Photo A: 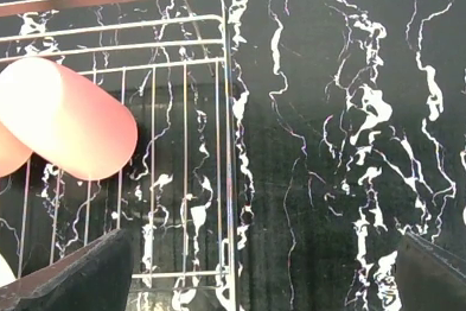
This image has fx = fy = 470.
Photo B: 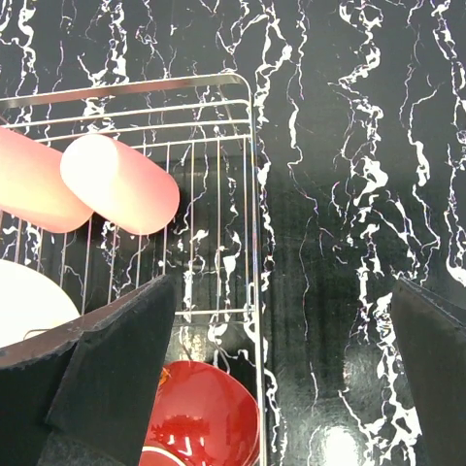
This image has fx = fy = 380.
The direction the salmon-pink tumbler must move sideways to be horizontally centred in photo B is right.
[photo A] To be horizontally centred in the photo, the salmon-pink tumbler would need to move right.
